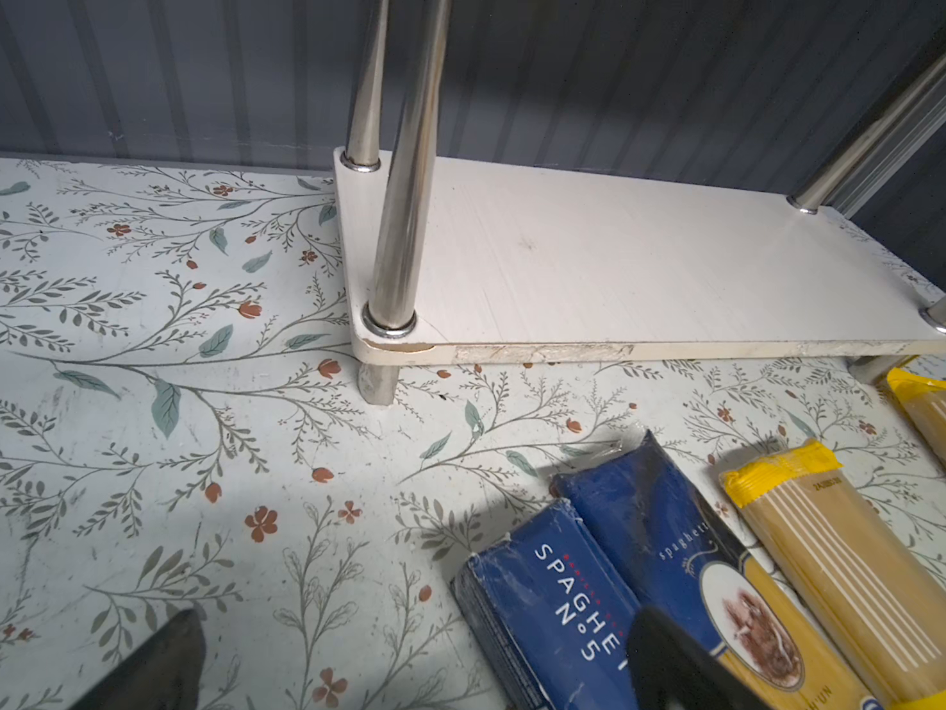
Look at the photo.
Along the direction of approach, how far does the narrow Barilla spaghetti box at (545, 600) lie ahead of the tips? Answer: roughly 6.7 centimetres
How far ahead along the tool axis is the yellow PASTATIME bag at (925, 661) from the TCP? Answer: roughly 7.3 centimetres
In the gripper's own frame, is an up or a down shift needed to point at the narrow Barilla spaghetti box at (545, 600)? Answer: down
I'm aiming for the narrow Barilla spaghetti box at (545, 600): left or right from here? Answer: right
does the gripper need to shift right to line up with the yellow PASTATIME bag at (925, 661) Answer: yes
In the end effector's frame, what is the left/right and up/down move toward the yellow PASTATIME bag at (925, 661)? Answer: right: 26.3 centimetres / down: 13.1 centimetres
